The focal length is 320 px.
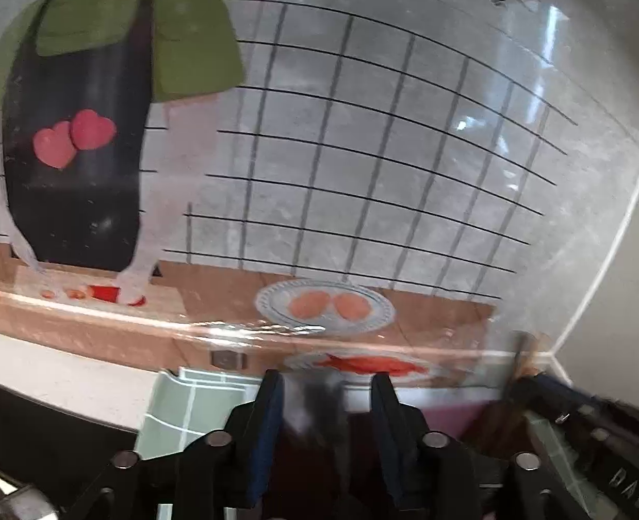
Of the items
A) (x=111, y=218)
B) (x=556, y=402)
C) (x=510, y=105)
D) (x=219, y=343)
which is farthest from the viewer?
(x=219, y=343)

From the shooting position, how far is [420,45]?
0.165 meters

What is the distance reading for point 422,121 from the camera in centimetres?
19.2

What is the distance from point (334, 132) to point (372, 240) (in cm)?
8.5

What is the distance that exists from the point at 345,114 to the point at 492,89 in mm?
110

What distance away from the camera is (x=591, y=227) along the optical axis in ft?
0.783

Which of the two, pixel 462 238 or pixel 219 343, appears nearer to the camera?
pixel 462 238

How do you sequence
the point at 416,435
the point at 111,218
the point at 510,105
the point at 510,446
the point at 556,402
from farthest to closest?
the point at 111,218
the point at 510,105
the point at 510,446
the point at 556,402
the point at 416,435

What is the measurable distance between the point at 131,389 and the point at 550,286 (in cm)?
43.1

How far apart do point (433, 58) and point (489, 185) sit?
0.104 m

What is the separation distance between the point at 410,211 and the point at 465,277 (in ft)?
0.278

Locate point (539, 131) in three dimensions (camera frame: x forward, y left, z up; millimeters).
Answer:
(193, -172, 108)

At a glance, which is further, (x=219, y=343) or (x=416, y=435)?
(x=219, y=343)

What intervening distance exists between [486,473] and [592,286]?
36.6 cm

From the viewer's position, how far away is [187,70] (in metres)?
0.164

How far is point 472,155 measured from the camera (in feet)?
0.672

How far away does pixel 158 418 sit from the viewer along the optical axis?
0.707 ft

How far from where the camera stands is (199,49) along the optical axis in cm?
15.8

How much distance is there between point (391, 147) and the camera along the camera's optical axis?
20.1 cm

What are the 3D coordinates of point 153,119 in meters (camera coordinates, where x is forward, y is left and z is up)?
(0.176, 0.110, 0.097)

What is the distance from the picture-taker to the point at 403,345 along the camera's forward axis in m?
0.286

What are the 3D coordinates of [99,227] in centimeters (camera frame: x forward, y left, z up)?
(20.8, 17.4, 3.1)

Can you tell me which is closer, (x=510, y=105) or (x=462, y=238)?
(x=510, y=105)
